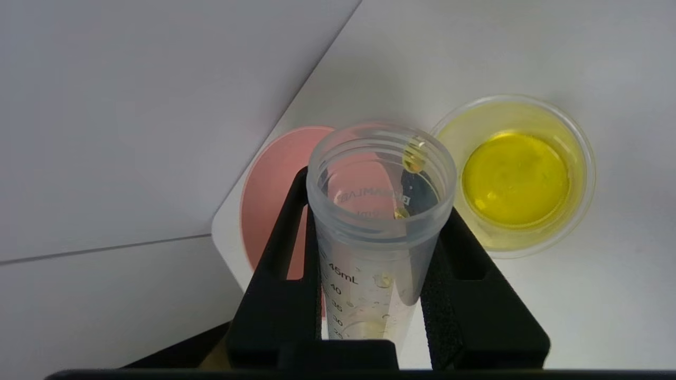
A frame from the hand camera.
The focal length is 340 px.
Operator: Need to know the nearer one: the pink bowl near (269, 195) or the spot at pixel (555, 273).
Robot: the spot at pixel (555, 273)
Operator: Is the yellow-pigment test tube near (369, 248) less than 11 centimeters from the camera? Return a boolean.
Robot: true
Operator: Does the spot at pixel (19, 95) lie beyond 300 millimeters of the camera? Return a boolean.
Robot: false
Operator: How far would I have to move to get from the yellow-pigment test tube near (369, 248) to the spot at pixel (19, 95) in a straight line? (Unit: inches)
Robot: 10 inches
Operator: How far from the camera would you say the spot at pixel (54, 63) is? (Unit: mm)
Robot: 204 millimeters
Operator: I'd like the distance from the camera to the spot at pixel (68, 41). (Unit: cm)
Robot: 20 centimeters
